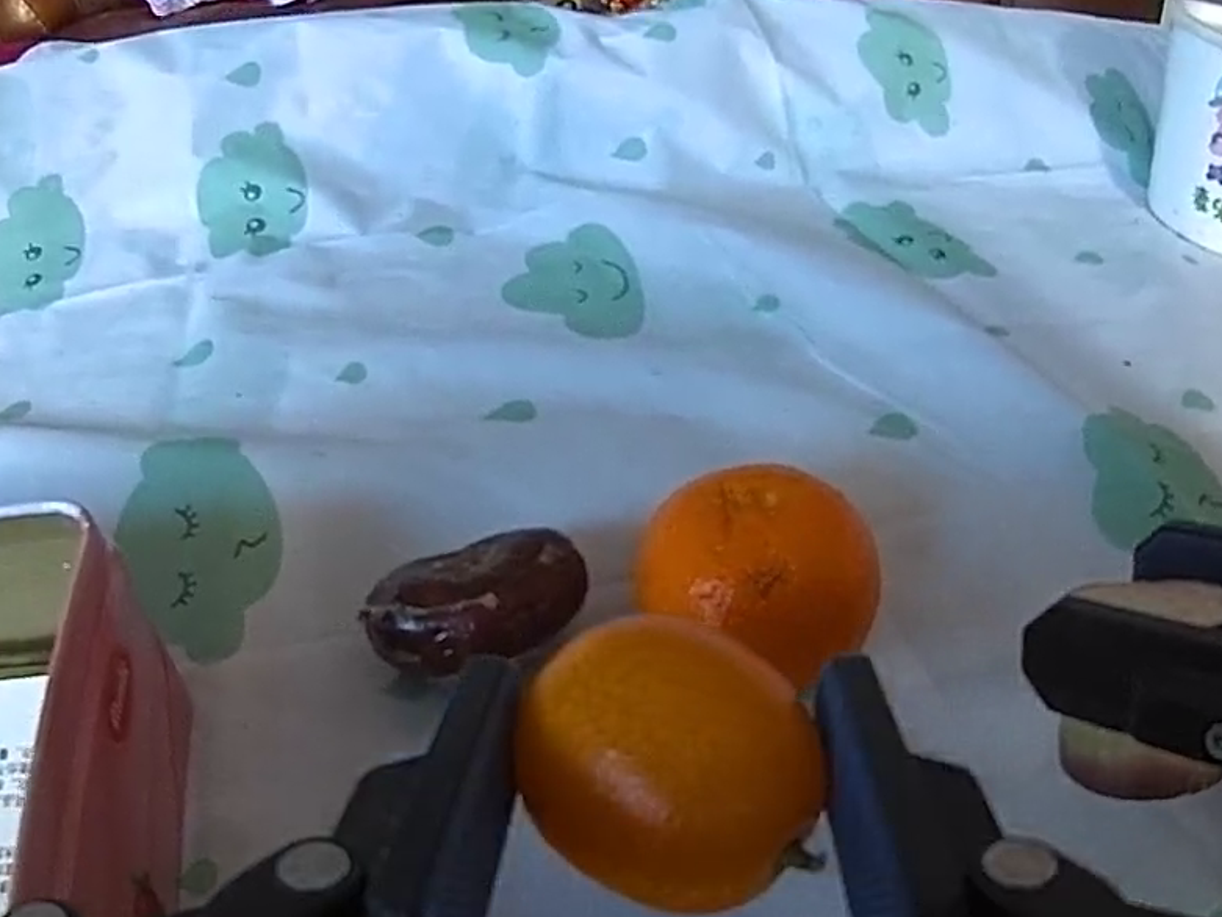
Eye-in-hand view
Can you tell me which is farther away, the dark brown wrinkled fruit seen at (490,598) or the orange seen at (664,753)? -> the dark brown wrinkled fruit
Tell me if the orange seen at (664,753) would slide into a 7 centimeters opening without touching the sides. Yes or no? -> yes
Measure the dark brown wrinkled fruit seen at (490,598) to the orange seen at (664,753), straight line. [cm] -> 6.9 centimeters
